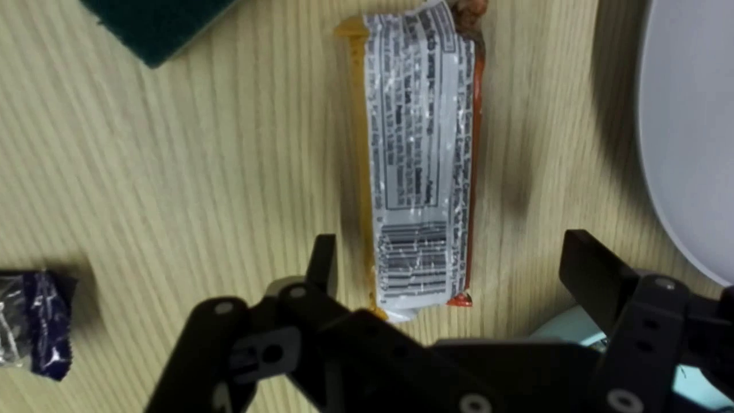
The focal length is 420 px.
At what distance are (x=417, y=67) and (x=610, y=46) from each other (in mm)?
80

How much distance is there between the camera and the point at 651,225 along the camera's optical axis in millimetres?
189

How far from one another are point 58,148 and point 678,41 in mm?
223

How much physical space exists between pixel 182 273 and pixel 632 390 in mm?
164

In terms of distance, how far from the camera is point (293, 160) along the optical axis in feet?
0.53

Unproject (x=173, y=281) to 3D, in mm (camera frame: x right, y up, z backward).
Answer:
(-84, -34, -179)

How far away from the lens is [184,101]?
0.15 m

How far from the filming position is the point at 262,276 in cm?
18.1

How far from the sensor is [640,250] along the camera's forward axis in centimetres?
19.4

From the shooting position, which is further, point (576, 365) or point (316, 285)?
point (316, 285)

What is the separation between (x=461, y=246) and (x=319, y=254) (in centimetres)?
5.3

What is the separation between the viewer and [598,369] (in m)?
0.08

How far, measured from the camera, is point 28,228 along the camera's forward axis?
163mm

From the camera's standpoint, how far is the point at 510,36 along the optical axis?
14.8 centimetres

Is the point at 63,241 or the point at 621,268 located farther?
the point at 63,241

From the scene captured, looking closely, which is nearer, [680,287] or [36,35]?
[680,287]

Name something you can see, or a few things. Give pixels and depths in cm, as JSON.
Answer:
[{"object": "snack bar", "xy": [415, 160], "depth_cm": 13.7}]

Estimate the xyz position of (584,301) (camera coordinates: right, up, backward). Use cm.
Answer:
(7.2, -3.4, -14.2)
